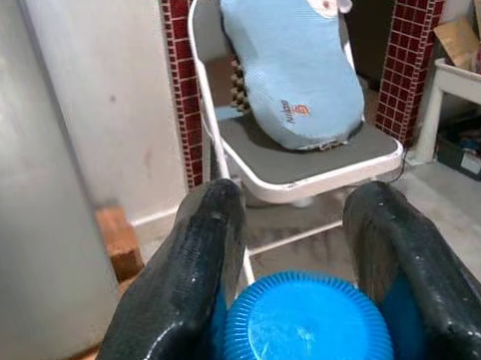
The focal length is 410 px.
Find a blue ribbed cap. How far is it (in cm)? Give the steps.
Pixel: (305, 344)
Edge pixels: (224, 346), (391, 346)
Apparent size = 391 − 224 = 167 px
True size ≈ 2.7 cm
Distance from the camera = focal length × true size ÷ apparent size = 410 × 2.7 ÷ 167 = 6.6 cm
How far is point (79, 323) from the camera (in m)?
0.720
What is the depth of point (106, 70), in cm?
97.6
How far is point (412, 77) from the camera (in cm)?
155.9
